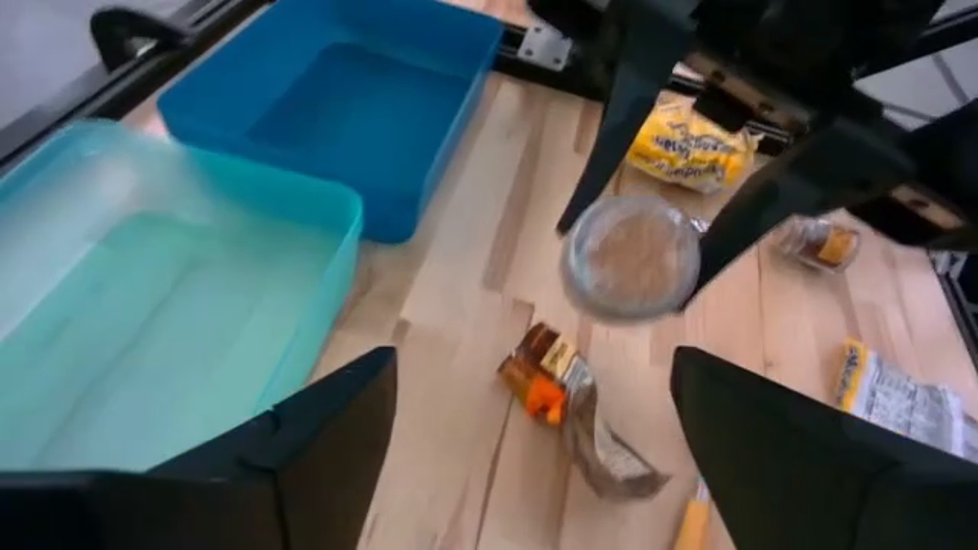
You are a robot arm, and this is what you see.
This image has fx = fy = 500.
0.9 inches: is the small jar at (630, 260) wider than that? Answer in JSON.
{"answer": true}
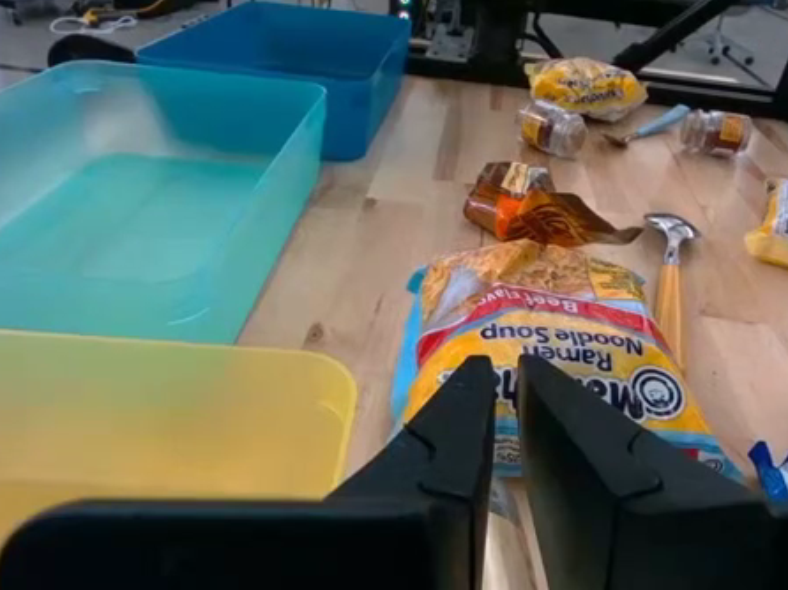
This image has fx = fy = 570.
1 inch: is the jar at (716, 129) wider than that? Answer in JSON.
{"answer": true}
